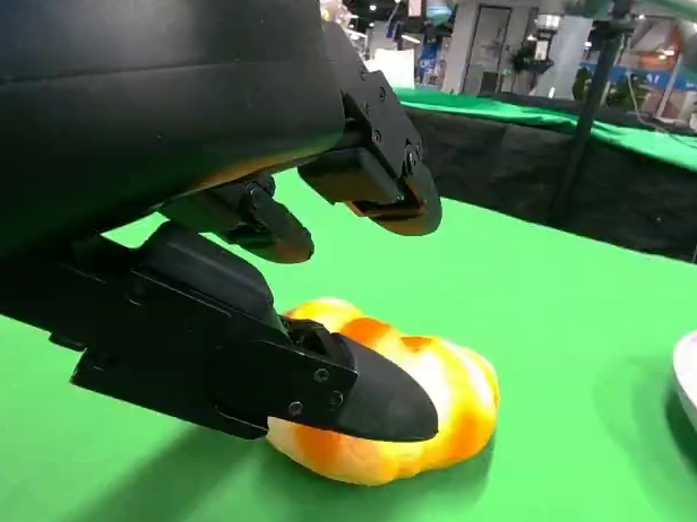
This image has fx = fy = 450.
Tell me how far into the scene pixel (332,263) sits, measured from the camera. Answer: 35.3 cm
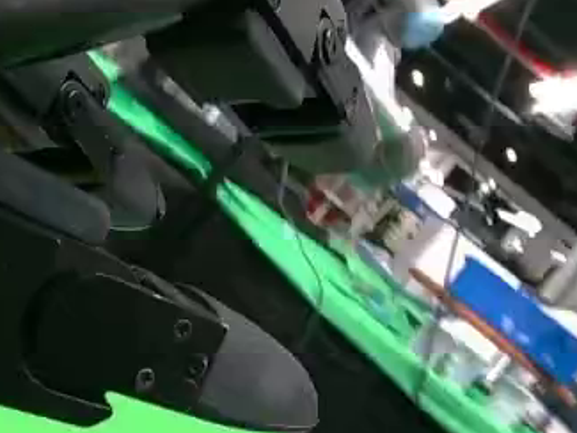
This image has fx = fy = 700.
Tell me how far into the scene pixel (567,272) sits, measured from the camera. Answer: 172.3 cm
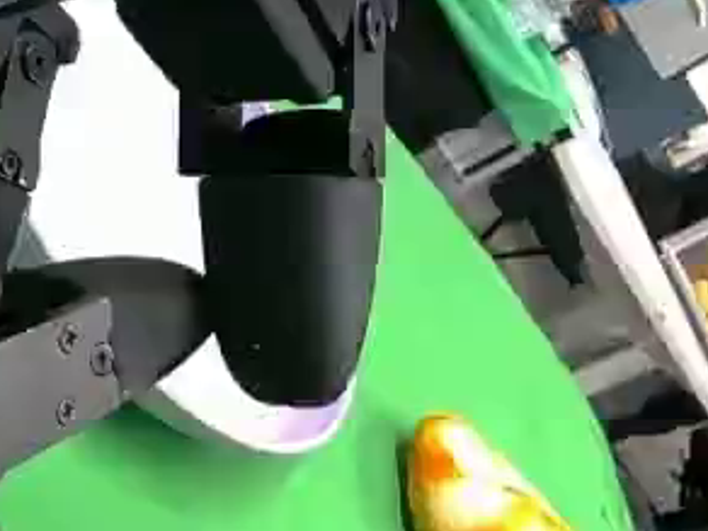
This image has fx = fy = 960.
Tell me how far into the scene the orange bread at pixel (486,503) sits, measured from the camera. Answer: 40.2 cm
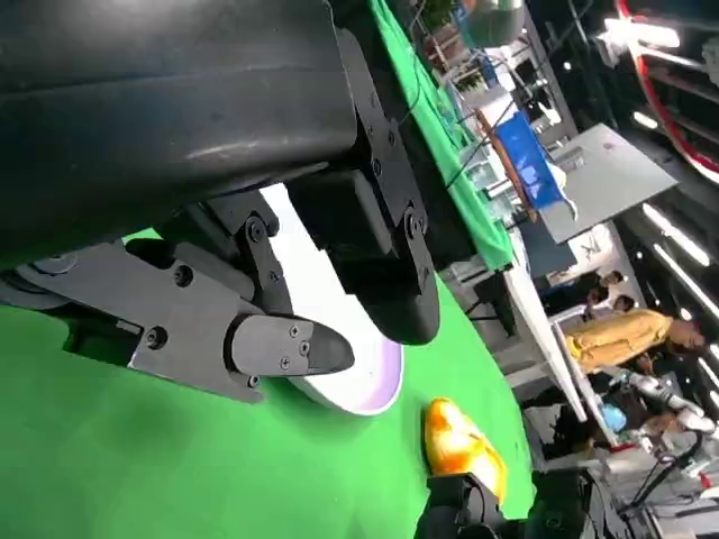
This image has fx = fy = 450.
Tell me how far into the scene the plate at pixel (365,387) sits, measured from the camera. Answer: 32.9 cm
